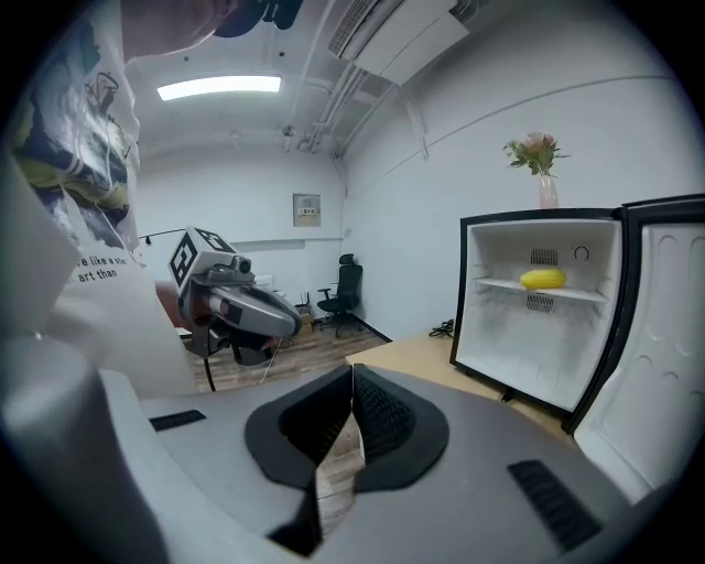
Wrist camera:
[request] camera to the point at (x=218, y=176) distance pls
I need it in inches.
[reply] 74.0 in or so.
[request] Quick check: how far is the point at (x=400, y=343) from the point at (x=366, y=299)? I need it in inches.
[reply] Approximately 70.6 in.
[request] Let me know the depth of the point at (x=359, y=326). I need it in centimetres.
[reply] Approximately 263.3 cm.
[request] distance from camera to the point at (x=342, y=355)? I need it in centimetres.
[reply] Depth: 186.6 cm.
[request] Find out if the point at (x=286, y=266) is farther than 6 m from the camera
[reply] No
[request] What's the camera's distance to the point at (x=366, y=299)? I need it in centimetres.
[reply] 248.6 cm from the camera.
